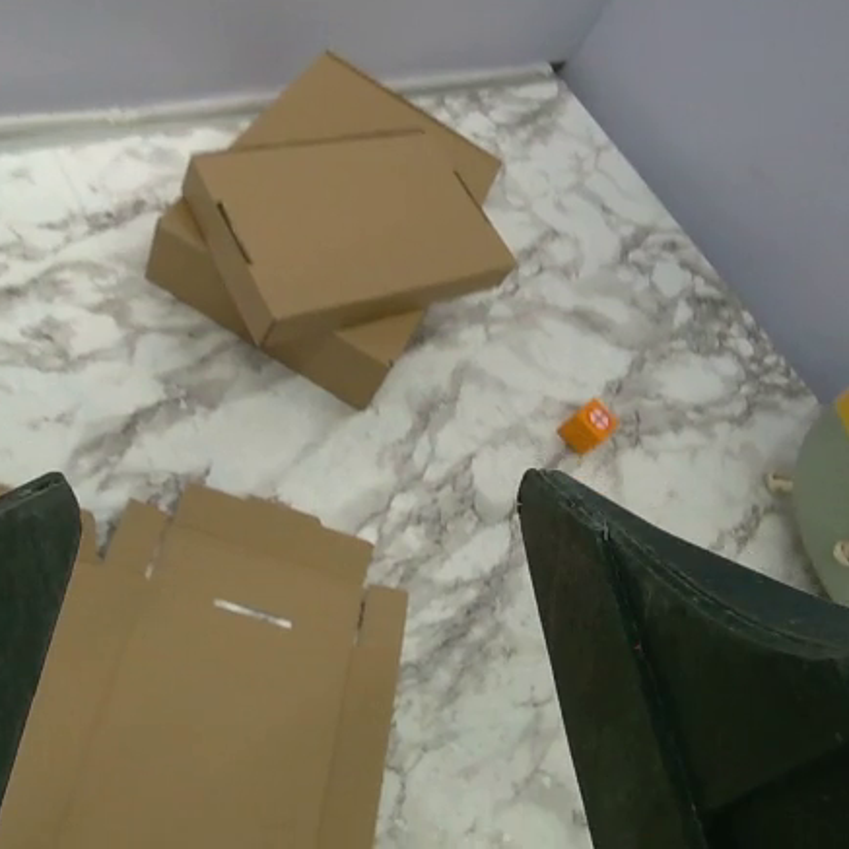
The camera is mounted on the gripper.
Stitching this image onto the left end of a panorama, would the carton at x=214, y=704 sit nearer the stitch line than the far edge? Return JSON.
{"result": "no"}
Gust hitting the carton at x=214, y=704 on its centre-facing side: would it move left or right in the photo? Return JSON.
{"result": "left"}
